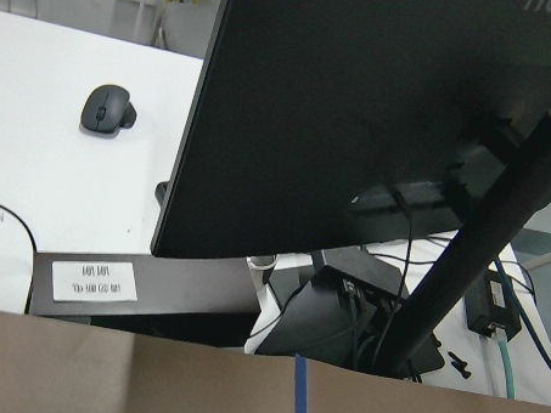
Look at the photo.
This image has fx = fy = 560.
One statement says the computer mouse is right of the image centre; another says it is left. Which should be accepted, the second or the first?

the second

If a point cloud filter discards everything nearer than a cutoff distance, which of the dark monitor or the computer mouse could survive while the other is cut?

the computer mouse

If paper is unrolled rightward across the image from beyond both, which of the dark monitor or the computer mouse vanishes under it first?

the computer mouse

